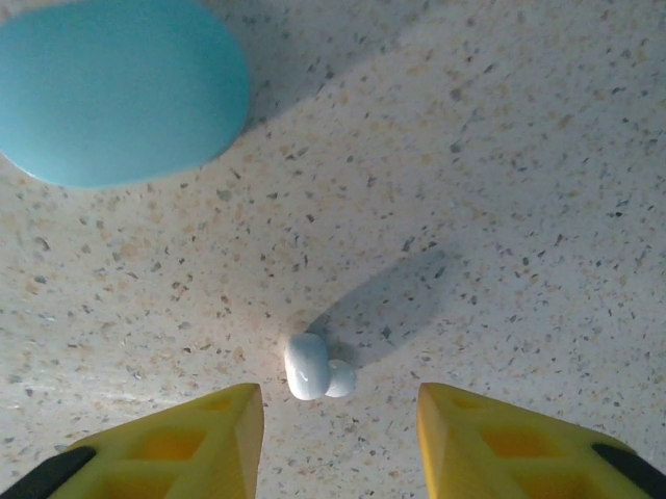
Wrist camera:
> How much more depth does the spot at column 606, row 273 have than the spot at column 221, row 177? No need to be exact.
~4 cm
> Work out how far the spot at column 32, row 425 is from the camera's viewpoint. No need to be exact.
~12 cm
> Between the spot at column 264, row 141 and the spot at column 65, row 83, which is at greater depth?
The spot at column 264, row 141
